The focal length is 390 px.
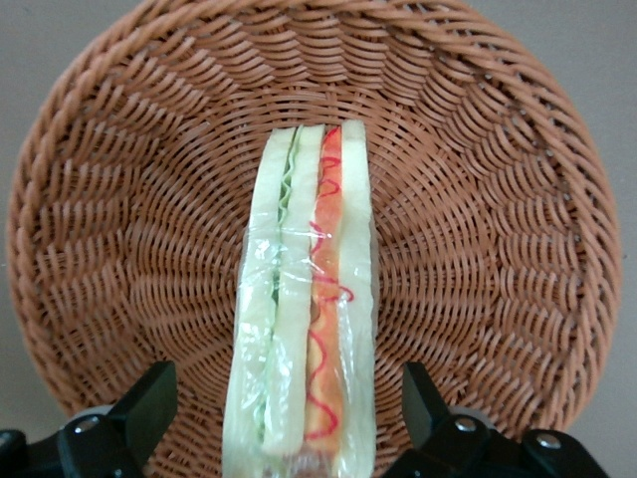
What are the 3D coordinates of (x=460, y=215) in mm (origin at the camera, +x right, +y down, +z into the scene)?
(75, -15, 208)

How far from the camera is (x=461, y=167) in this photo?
0.205m

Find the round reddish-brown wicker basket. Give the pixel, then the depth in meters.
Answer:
[498, 199], 0.201 meters

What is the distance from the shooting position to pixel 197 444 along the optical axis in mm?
240

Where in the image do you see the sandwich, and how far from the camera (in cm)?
(304, 299), 13.5 cm

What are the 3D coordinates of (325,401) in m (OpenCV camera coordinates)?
(0.002, 0.050, 0.123)

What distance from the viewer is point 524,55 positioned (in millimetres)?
151

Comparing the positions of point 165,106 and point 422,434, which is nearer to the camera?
point 422,434

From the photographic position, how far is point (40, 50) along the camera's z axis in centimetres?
21.6

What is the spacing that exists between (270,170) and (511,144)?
0.109m

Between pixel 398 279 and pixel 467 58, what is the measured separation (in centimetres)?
11.8

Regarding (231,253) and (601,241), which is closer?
(601,241)

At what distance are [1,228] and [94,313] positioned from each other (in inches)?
3.43

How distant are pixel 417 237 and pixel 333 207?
80 mm

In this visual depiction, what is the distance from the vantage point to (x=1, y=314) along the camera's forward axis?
0.848 ft

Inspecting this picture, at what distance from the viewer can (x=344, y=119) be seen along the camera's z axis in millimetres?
202

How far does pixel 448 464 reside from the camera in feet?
0.280

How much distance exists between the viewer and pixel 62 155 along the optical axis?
0.184 m
